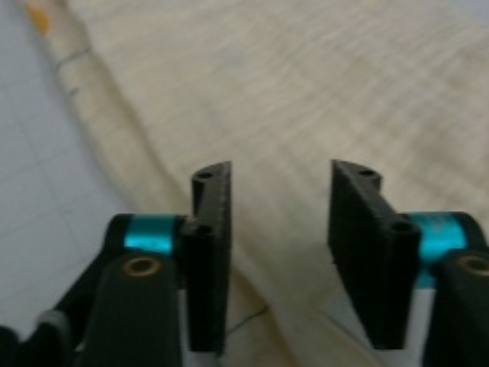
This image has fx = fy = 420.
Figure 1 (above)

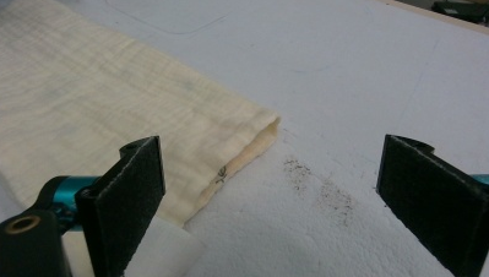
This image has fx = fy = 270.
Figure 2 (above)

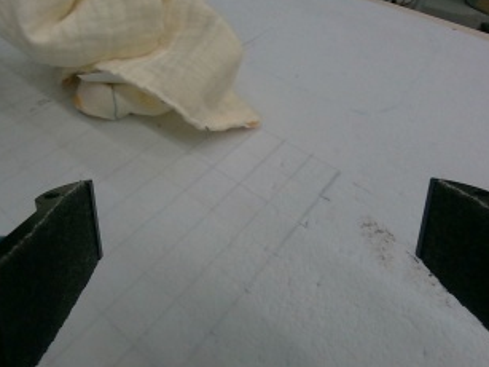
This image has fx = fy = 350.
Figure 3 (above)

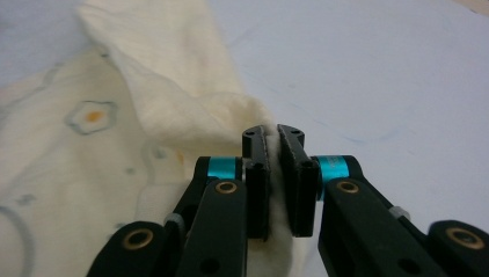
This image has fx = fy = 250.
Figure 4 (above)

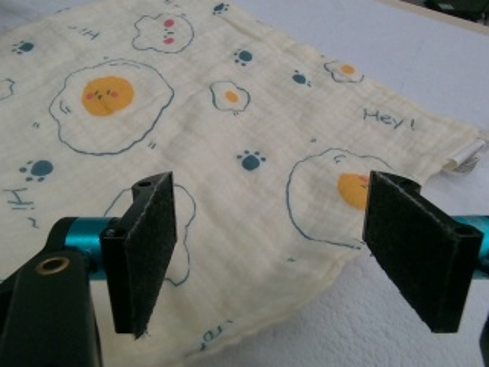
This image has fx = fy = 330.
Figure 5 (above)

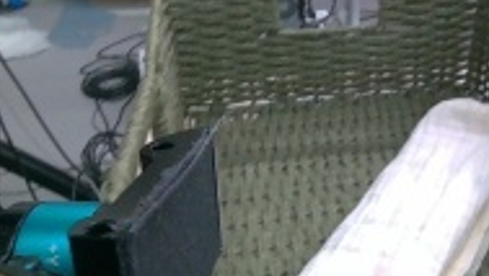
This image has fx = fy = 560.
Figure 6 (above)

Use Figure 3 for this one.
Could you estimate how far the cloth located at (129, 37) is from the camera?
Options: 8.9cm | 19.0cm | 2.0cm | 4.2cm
19.0cm
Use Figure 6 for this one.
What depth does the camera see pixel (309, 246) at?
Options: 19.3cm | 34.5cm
34.5cm
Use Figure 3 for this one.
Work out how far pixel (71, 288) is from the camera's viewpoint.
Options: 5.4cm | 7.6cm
7.6cm
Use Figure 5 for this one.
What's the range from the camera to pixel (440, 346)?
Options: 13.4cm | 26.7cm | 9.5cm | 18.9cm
13.4cm
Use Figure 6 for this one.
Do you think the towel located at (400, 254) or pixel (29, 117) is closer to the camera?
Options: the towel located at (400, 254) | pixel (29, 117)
the towel located at (400, 254)
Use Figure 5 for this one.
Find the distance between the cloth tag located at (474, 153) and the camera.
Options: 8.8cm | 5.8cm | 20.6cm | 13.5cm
20.6cm
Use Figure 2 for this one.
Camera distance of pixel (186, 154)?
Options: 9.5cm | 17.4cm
17.4cm
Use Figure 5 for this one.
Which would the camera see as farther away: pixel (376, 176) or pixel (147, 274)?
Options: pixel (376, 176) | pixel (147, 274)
pixel (376, 176)
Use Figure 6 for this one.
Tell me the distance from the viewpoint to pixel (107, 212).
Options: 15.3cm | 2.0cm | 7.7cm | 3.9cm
7.7cm
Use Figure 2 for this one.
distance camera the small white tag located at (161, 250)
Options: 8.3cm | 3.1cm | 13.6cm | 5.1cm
13.6cm
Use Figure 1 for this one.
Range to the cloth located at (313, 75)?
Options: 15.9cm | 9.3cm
15.9cm
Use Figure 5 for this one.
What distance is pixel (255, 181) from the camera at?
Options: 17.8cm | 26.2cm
17.8cm
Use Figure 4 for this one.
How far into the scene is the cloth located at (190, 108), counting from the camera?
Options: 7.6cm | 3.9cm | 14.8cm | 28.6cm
14.8cm
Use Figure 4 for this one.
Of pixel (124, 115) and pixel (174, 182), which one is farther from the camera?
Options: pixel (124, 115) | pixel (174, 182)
pixel (124, 115)
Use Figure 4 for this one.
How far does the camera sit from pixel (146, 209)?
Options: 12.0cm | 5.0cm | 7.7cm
12.0cm
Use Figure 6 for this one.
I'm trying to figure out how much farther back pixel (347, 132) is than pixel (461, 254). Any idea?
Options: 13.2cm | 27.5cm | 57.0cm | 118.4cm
13.2cm
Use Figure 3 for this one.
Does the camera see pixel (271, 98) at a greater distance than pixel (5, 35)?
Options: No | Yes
Yes
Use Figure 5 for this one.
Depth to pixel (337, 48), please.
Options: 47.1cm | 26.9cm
26.9cm
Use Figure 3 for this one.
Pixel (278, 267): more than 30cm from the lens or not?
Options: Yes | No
No
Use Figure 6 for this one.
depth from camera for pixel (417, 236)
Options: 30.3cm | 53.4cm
30.3cm
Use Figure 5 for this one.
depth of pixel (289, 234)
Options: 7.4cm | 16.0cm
16.0cm
